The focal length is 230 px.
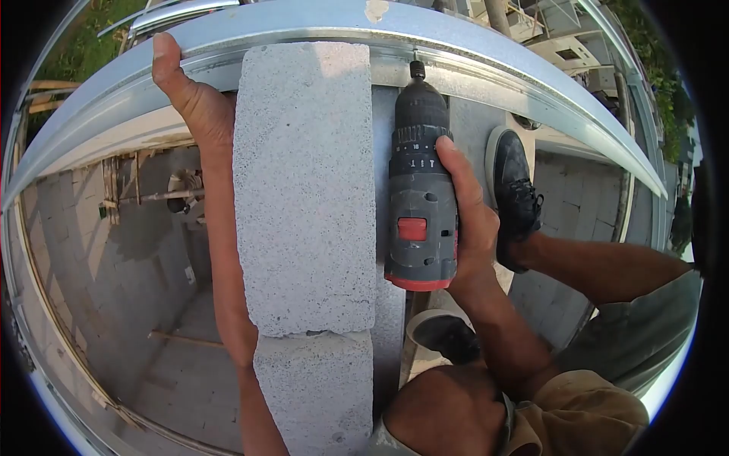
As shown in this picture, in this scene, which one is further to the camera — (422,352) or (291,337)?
(422,352)

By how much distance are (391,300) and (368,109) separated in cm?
15.7

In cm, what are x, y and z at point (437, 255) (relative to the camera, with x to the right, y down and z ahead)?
(5.4, 2.2, 14.2)

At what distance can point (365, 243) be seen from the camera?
12.5 cm

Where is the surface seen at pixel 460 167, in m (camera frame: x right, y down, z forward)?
(0.067, -0.034, 0.133)

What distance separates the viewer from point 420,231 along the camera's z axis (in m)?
0.144

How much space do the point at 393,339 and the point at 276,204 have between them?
168 mm

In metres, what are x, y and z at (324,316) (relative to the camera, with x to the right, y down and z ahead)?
(-0.017, 0.055, 0.127)

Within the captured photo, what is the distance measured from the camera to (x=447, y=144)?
0.133m

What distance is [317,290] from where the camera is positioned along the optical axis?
123 millimetres

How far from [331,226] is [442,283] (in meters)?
0.085

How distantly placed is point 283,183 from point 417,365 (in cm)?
61.5

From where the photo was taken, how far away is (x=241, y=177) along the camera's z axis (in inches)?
4.23

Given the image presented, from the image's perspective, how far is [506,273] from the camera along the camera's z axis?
474mm

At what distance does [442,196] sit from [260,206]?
10.8 cm

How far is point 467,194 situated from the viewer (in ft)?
0.451

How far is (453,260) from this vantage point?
150mm

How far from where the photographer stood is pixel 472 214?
143mm

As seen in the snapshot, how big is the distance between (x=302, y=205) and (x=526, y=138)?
52.4 cm
